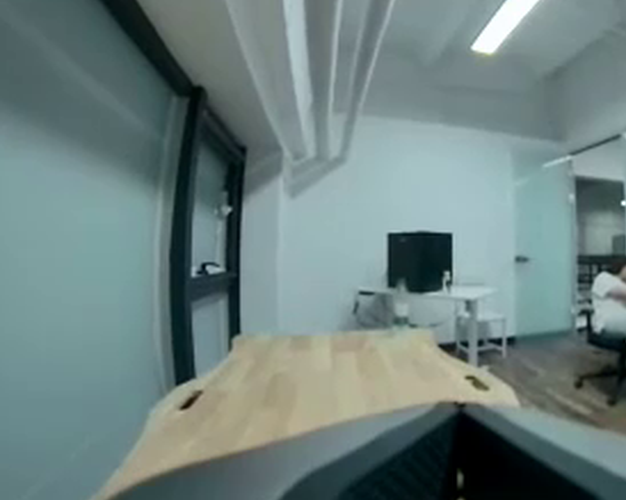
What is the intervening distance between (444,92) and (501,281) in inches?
94.49

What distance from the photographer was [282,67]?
5.825 feet

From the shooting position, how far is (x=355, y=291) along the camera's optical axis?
3546 millimetres

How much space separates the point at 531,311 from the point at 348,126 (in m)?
3.01

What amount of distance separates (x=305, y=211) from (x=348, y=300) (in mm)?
1004

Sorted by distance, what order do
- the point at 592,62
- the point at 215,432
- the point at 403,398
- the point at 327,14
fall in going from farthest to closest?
the point at 592,62
the point at 327,14
the point at 403,398
the point at 215,432

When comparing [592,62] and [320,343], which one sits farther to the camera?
[592,62]

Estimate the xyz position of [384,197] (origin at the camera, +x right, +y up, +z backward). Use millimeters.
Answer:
(739, 562, -3605)

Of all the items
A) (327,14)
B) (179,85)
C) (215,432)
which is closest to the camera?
(215,432)

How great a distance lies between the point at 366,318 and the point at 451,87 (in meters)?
2.87

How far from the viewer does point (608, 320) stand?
1842mm

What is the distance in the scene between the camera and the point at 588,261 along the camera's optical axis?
341.7cm

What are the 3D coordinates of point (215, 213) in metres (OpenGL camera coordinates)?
(-0.633, 0.231, -2.361)

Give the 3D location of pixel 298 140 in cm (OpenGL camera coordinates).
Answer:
(-15.5, 93.5, -300.2)

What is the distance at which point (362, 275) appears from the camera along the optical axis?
3562mm

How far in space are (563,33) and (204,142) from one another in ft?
12.18

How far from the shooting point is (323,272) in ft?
11.71

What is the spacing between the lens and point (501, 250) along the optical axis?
355.6 cm

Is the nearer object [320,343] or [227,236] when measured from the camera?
[320,343]

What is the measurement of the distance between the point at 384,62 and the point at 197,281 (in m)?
3.24

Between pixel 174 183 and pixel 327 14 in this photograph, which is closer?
pixel 327 14

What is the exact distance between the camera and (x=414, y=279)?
8.831ft

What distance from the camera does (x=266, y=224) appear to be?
8.443 feet
